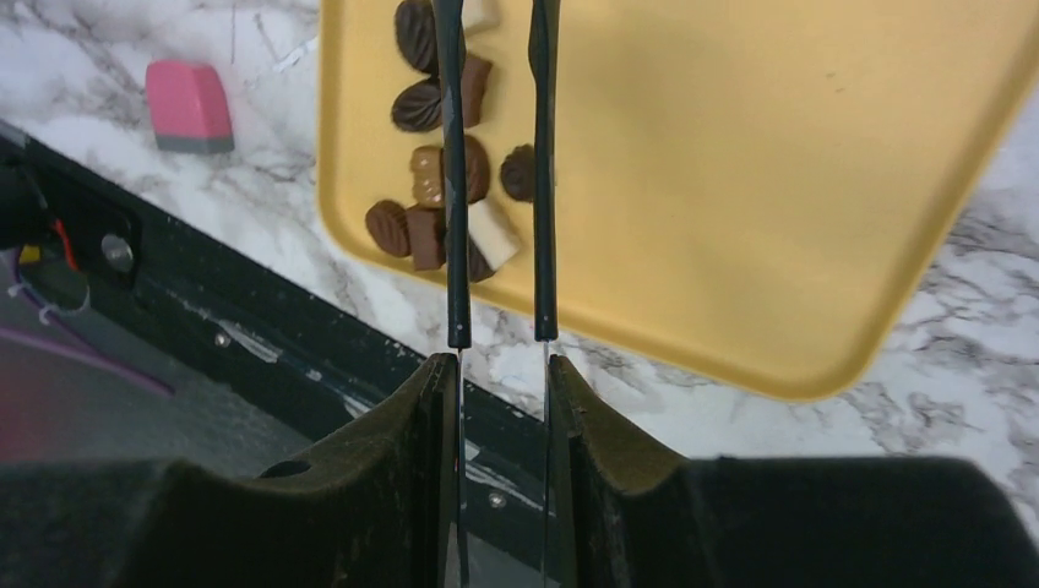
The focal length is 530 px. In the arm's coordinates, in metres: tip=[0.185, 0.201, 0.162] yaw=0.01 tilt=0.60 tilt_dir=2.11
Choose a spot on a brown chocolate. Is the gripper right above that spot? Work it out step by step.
Brown chocolate: at (517, 165)
Spot straight below the gripper: (604, 237)
Gap right in the image ≈ -0.042 m
Gap up in the image ≈ 0.036 m
Image right, in the arm's axes = (cos(yaw), sin(yaw)) = (cos(0.01), sin(0.01)) = (1.000, 0.010)
Image up, in the arm's axes = (-sin(yaw), cos(yaw)) = (-0.010, 1.000)
Move = gap right · image right + gap up · image up = -0.042 · (1.000, 0.010) + 0.036 · (-0.010, 1.000) = (-0.042, 0.036) m
Goal = tip + move = (0.185, 0.201) + (-0.042, 0.036) = (0.143, 0.237) m
Length of the move = √((-0.042)² + 0.036²) = 0.055 m
Lined up (within 0.02 m)? 0.055 ≥ 0.02, so no
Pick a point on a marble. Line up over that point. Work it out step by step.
Marble: at (942, 398)
Spot straight below the gripper: (604, 237)
Gap right in the image ≈ 0.168 m
Gap up in the image ≈ -0.071 m
Image right, in the arm's axes = (cos(yaw), sin(yaw)) = (cos(0.01), sin(0.01)) = (1.000, 0.010)
Image up, in the arm's axes = (-sin(yaw), cos(yaw)) = (-0.010, 1.000)
Move = gap right · image right + gap up · image up = 0.168 · (1.000, 0.010) + (-0.071) · (-0.010, 1.000) = (0.169, -0.069) m
Goal = tip + move = (0.185, 0.201) + (0.169, -0.069) = (0.354, 0.132) m
Length of the move = √(0.169² + (-0.069)²) = 0.183 m
Lined up to begin with (within 0.02 m)? 0.183 ≥ 0.02, so no
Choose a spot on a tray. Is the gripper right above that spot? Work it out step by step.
Tray: at (781, 128)
Spot straight below the gripper: (604, 237)
Gap right in the image ≈ 0.077 m
Gap up in the image ≈ 0.055 m
Image right, in the arm's axes = (cos(yaw), sin(yaw)) = (cos(0.01), sin(0.01)) = (1.000, 0.010)
Image up, in the arm's axes = (-sin(yaw), cos(yaw)) = (-0.010, 1.000)
Move = gap right · image right + gap up · image up = 0.077 · (1.000, 0.010) + 0.055 · (-0.010, 1.000) = (0.076, 0.056) m
Goal = tip + move = (0.185, 0.201) + (0.076, 0.056) = (0.261, 0.257) m
Length of the move = √(0.076² + 0.056²) = 0.094 m
Lined up (within 0.02 m)? 0.094 ≥ 0.02, so no
